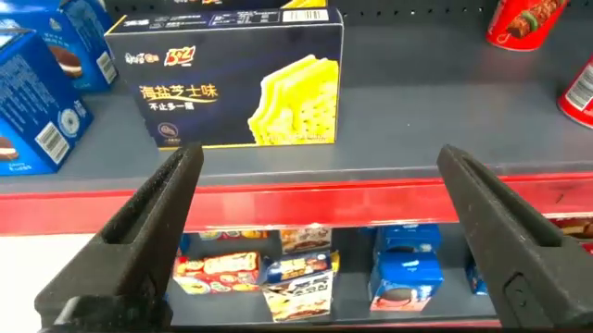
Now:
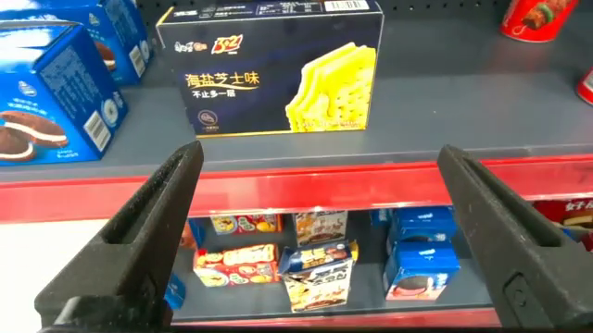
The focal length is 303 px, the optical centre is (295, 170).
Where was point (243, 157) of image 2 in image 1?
[203, 172]
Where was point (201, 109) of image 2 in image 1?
[160, 122]
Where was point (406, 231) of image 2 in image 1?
[390, 241]
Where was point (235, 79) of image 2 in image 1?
[192, 91]
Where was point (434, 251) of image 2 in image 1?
[417, 262]
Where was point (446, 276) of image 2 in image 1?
[429, 288]
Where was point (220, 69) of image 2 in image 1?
[175, 82]
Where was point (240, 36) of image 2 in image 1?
[193, 47]
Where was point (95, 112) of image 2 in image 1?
[50, 123]
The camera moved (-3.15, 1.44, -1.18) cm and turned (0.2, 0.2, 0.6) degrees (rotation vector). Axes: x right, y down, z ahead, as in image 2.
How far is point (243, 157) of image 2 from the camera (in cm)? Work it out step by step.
Match in image 1: (203, 172)
Lens distortion: small
Without the rotation = (203, 172) rotated by (-0.2, -0.2, -0.6) degrees = (202, 174)
Disparity in x = 202 − 243 = -41 px
Pixels from centre = 202 − 295 = -93 px
Depth = (focal length × move right − pixels from centre × move ahead) / disparity = (303 × (-3.15) − (-93) × (-1.18)) / (-41) = (-954.45 − 109.74) / (-41) = -1064.19 / (-41) = 26.0 cm
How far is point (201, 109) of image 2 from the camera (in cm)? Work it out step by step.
Match in image 1: (160, 122)
Lens distortion: small
Without the rotation = (160, 122) rotated by (-0.2, -0.2, -0.6) degrees = (158, 124)
Disparity in x = 158 − 201 = -43 px
Pixels from centre = 158 − 295 = -137 px
Depth = (focal length × move right − pixels from centre × move ahead) / disparity = (303 × (-3.15) − (-137) × (-1.18)) / (-43) = (-954.45 − 161.66) / (-43) = -1116.11 / (-43) = 26.0 cm
